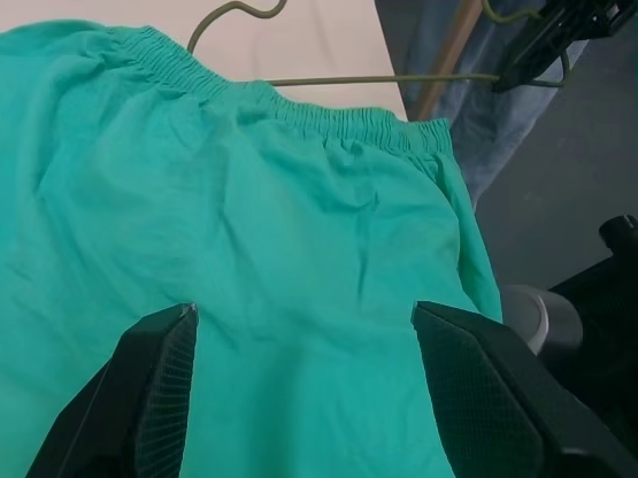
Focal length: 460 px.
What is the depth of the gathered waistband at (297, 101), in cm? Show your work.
Physical size ≈ 21.3 cm
Endpoints: (122, 46), (451, 150)
Apparent size = √((451 − 122)² + (150 − 46)²) = 345 px
Depth = focal length × physical size / apparent size = 460 × 21.3 / 345 = 28.4 cm
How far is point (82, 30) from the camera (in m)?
0.27
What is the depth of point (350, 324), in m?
0.20
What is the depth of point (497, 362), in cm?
7.2
